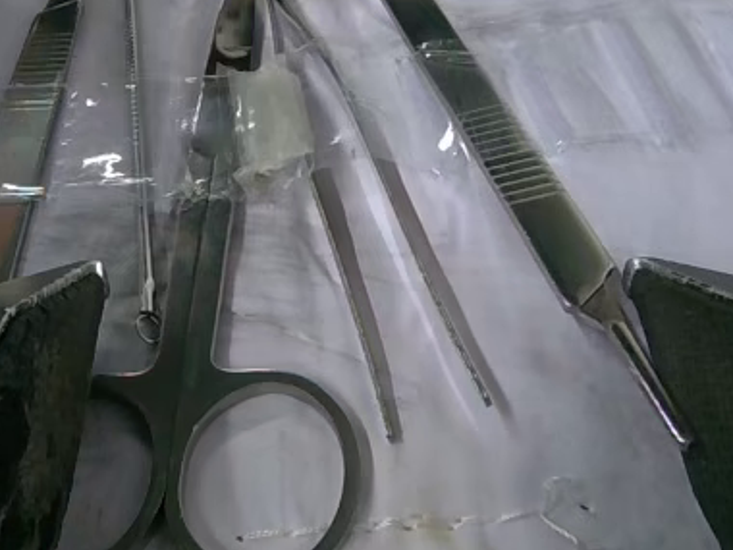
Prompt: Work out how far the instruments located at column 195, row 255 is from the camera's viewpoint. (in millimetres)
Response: 103

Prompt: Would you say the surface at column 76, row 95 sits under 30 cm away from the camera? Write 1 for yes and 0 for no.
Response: 1

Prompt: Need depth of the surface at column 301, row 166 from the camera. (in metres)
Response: 0.114

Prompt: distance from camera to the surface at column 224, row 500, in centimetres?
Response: 8.5

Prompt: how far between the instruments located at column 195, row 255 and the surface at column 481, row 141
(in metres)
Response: 0.046

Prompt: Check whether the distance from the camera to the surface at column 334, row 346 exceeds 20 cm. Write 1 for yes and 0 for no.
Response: 0

